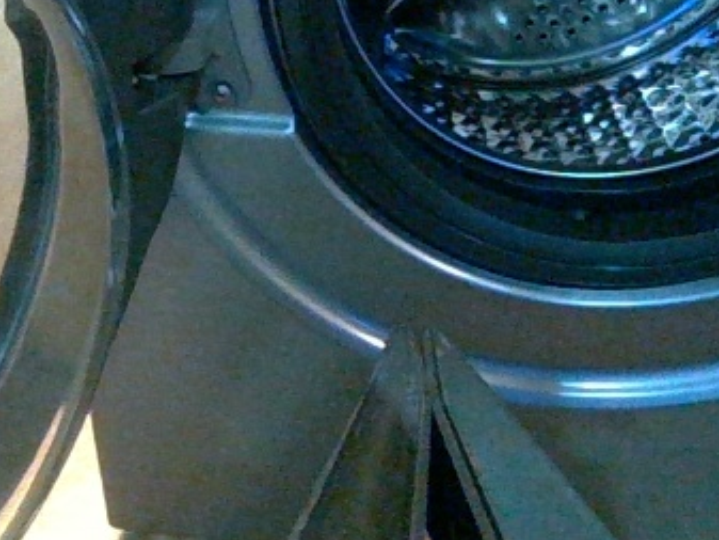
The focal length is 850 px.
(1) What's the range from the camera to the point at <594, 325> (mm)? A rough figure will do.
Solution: 498
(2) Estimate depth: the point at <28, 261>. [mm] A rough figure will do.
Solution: 312
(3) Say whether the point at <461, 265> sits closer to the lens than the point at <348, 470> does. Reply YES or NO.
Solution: NO
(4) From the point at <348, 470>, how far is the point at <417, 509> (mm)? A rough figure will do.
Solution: 7
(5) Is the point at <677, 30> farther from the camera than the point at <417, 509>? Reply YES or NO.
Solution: YES
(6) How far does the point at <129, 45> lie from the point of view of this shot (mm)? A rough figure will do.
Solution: 329
